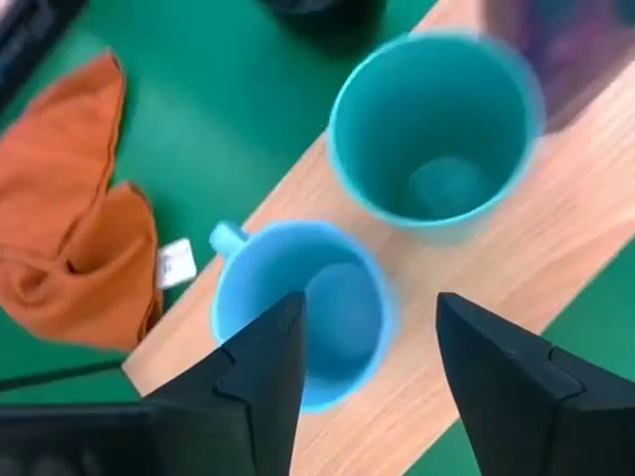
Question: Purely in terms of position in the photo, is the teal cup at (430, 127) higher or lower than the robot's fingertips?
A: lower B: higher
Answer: B

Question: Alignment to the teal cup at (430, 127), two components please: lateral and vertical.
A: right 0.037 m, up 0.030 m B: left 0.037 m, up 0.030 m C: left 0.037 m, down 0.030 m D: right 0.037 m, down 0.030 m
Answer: A

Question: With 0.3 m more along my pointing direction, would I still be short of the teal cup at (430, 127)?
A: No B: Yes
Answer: A

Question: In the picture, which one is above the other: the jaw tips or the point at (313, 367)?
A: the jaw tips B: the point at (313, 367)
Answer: A

